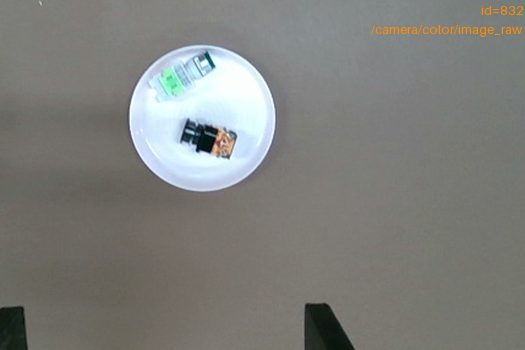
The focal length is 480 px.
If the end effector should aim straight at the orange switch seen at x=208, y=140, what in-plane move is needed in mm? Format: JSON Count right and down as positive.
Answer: {"right_mm": 31, "down_mm": -11}
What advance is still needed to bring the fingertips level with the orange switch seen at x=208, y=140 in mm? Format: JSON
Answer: {"result_mm": 433}
